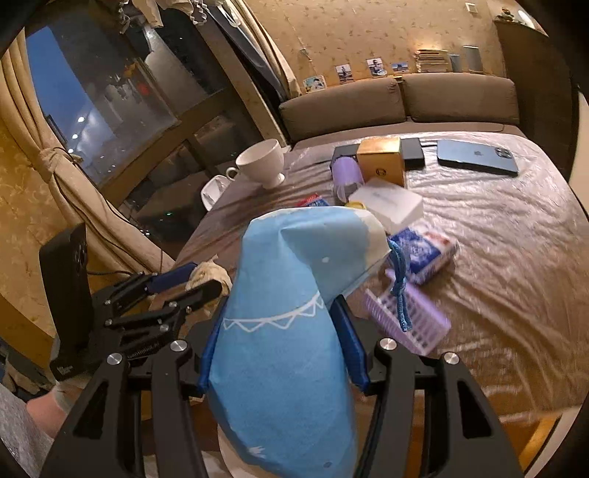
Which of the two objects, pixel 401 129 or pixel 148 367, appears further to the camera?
pixel 401 129

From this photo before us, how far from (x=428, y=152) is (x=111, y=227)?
2.749 feet

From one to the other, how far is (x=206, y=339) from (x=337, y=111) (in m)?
1.73

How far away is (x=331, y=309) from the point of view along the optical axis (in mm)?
101

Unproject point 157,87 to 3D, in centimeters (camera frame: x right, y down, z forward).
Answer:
(-73.4, -93.0, 91.7)

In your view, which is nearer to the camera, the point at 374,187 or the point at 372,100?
the point at 374,187

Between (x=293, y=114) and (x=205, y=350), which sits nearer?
(x=205, y=350)

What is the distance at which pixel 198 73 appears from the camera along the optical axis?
126.9 centimetres

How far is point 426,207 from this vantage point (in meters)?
0.23

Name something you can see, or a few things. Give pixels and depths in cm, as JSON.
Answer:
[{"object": "blue drawstring bag", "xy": [287, 331], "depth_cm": 7.8}]

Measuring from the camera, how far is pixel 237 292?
0.09 meters

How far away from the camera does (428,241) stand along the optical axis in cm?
17.6

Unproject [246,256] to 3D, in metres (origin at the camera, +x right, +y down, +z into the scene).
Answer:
(-0.016, 0.004, 0.096)

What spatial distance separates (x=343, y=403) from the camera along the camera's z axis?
0.07 m

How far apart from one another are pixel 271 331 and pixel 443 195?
0.900ft

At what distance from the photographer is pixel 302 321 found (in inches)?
3.16

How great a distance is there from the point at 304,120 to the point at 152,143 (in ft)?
3.69

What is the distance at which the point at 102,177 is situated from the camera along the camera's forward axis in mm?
769
